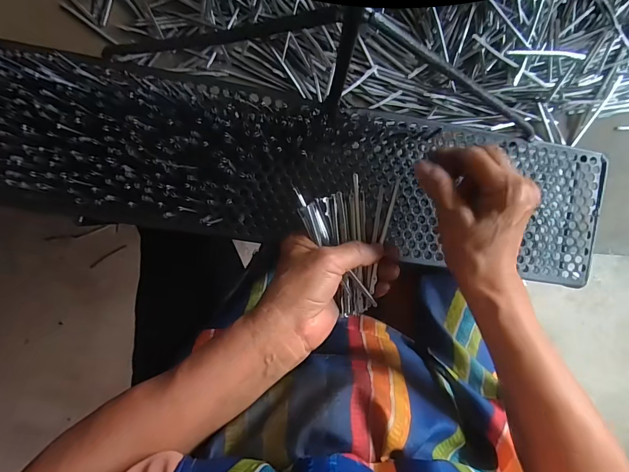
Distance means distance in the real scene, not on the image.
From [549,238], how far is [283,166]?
11.52 inches

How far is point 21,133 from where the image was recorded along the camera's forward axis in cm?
31.2

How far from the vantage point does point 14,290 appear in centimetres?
94.6

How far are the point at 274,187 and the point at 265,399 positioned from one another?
18.8 cm

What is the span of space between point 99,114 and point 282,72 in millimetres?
205

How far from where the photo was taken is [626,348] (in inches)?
38.68

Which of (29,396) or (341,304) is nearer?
(341,304)

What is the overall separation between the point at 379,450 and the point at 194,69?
0.431m

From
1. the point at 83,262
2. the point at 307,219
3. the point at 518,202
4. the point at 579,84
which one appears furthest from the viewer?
the point at 83,262

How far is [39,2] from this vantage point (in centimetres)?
42.6

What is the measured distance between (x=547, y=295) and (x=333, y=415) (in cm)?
95.7

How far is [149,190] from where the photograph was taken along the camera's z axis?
0.317 meters

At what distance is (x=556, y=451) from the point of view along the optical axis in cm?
25.9

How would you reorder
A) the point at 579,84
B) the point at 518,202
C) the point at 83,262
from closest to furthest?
the point at 518,202 → the point at 579,84 → the point at 83,262

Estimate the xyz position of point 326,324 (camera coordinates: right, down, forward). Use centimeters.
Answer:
(1.1, 7.1, 28.9)

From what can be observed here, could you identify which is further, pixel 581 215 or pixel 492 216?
pixel 581 215

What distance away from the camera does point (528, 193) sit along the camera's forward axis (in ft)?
0.811

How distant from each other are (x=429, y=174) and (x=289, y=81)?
0.234 metres

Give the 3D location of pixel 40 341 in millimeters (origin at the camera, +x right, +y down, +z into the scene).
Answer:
(-675, 262, 954)

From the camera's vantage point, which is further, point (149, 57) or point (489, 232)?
point (149, 57)

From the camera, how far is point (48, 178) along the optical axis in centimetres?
31.7

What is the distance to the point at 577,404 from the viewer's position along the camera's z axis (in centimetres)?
26.3

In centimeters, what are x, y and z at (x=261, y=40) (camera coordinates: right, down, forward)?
(-6.0, -22.6, 42.3)
